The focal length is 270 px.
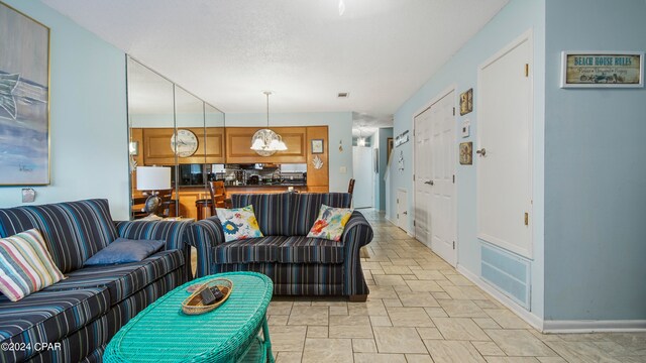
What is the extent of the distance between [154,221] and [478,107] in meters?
3.24

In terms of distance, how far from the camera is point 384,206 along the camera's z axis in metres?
8.32

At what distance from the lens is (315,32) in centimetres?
265

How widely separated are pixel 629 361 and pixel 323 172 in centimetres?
478

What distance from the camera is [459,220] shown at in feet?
10.2

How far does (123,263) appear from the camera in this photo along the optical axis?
1994 millimetres

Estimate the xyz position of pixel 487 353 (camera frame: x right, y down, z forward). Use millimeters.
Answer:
(1028, 1078, 1711)

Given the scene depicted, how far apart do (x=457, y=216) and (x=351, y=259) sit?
1.52m

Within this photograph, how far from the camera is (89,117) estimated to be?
2.57m

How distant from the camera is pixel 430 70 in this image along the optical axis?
3623mm

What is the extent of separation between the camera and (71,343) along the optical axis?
1.34 metres

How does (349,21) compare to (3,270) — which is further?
(349,21)

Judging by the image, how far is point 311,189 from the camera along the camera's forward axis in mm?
5891

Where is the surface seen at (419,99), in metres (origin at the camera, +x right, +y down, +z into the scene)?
(1.56, -1.33, 4.41)

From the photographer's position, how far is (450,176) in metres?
3.29

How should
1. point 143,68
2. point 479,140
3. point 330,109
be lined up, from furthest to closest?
point 330,109
point 143,68
point 479,140

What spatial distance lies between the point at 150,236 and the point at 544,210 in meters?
3.10

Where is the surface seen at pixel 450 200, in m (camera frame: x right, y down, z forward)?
(1.54, 0.23, 3.30)

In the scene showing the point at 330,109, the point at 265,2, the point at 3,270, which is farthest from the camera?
the point at 330,109

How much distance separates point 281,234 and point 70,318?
1788 millimetres

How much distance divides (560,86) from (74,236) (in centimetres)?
361

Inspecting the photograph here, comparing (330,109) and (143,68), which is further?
(330,109)

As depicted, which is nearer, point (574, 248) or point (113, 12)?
point (574, 248)
